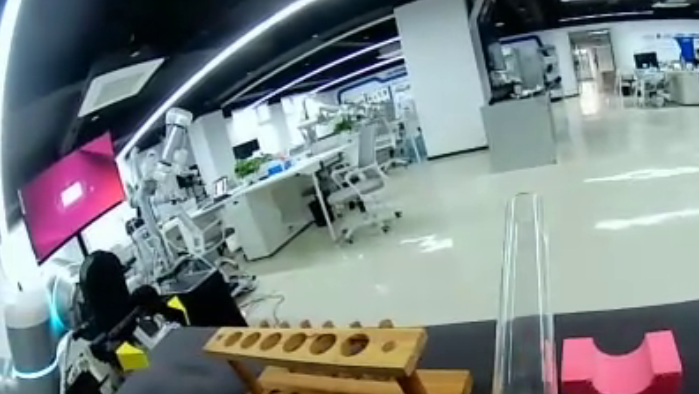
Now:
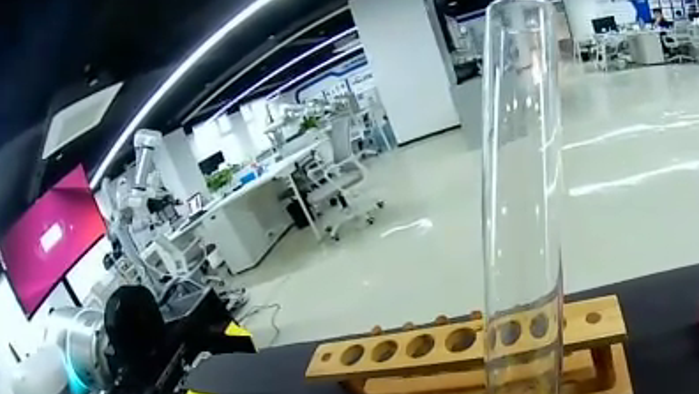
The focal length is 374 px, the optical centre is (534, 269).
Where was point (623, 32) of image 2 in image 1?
[664, 70]
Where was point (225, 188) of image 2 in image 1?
[251, 176]
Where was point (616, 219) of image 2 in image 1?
[624, 257]
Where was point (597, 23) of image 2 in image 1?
[639, 59]
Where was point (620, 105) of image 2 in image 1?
[653, 142]
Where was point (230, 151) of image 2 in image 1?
[266, 140]
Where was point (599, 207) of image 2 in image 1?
[609, 243]
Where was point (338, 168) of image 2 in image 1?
[361, 173]
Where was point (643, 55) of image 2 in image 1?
[681, 95]
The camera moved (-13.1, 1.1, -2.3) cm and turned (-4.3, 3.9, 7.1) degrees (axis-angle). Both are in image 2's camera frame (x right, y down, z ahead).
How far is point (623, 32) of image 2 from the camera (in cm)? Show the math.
In image 1: (664, 70)
Lens distortion: too large to triangulate
Depth by eye: about 535.1 cm
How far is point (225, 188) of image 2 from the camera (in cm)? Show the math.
In image 1: (251, 176)
Lens distortion: too large to triangulate
Depth by eye: about 289.9 cm
